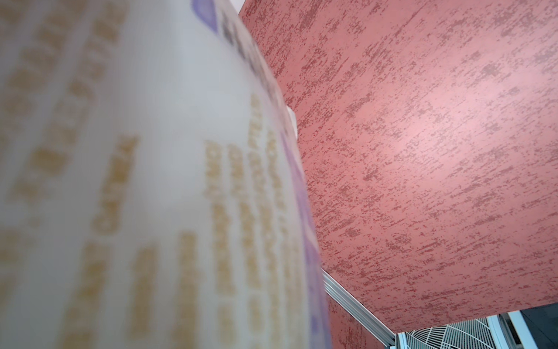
Query: How far away does the point at (x=382, y=16) sit from the point where this was shot? No need to be exact. Reply in plain English.
Result: I'd say 47 centimetres.
Query: I need to know which of the point at (x=500, y=44) and the point at (x=471, y=189) is farther from the camera. Reply in plain English.
Result: The point at (x=471, y=189) is more distant.
Query: Of the point at (x=525, y=0) and the point at (x=487, y=253), which has the smaller depth? Reply in plain English.
Result: The point at (x=525, y=0) is the nearer one.
Query: From the camera, how far is the point at (x=494, y=231)? No need to be exact. Reply in plain English.
Result: It's about 62 centimetres away.
Query: What distance separates the point at (x=397, y=104) from the camera? No need to be exact. Reply in plain English.
Result: 54 centimetres.
Query: Find the real distance, not the image one, between the point at (x=500, y=44) and the point at (x=382, y=16). No need to be exact. Reply in plain English.
Result: Straight line: 19 centimetres.
